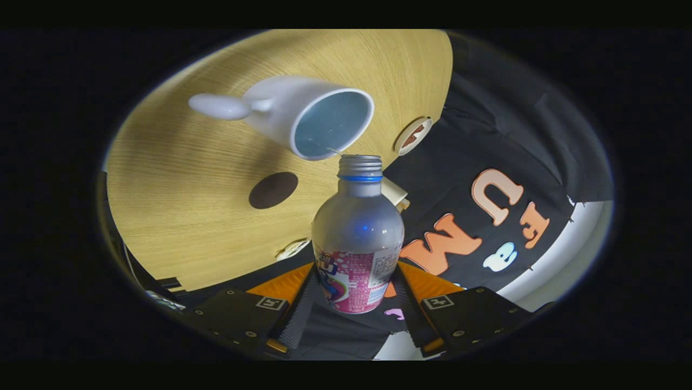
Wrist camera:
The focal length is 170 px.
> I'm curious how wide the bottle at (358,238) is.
About 63mm, judging by the image.
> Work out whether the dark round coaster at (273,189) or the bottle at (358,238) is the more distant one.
The more distant is the dark round coaster.
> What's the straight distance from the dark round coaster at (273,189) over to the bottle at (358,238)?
I get 239mm.
